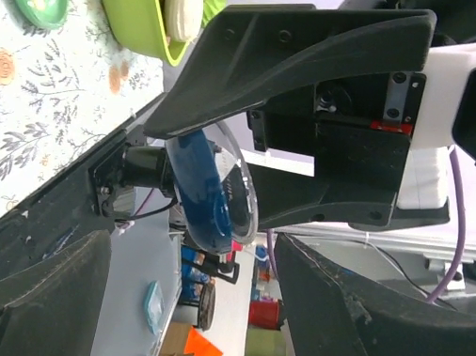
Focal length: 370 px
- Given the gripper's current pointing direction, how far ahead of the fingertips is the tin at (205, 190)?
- 2.0 centimeters
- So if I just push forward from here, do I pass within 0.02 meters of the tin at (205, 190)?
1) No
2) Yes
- 2
